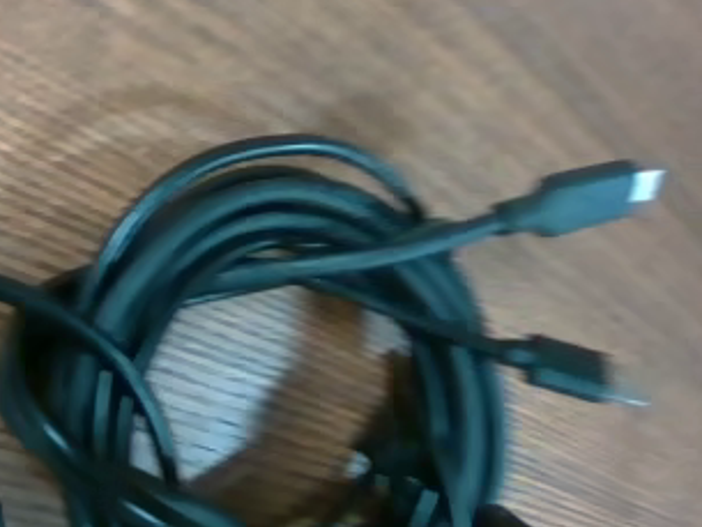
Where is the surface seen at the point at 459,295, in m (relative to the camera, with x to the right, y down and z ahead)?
(0.021, 0.006, 0.152)

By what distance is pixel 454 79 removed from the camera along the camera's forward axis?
0.619ft

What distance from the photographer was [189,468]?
136 mm

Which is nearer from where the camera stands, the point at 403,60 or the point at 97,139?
the point at 97,139

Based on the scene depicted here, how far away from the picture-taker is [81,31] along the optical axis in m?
0.121

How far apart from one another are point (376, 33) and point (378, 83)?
0.037 ft

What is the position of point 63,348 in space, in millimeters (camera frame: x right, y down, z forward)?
(-43, 13, 107)

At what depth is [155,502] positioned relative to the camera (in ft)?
0.351

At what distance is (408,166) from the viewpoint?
17.7 centimetres

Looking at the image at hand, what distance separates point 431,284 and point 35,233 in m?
0.073

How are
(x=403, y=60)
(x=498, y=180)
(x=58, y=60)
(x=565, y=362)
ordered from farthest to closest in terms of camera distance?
(x=498, y=180) → (x=403, y=60) → (x=565, y=362) → (x=58, y=60)

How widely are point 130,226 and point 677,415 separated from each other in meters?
0.224

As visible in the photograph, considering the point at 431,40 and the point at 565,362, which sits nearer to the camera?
the point at 565,362

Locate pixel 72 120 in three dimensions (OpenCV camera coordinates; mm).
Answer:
(-47, -24, 120)

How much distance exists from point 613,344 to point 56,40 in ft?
0.619

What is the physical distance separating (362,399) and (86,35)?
9.5 cm

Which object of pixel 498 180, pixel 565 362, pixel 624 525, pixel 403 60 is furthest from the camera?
pixel 624 525

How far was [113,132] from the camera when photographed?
0.125 m

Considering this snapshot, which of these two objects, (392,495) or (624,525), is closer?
(392,495)

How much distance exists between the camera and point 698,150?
11.09 inches

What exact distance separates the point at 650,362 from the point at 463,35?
13.1 centimetres

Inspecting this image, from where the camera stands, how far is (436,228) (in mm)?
142

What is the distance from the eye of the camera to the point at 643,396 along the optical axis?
25.6 centimetres
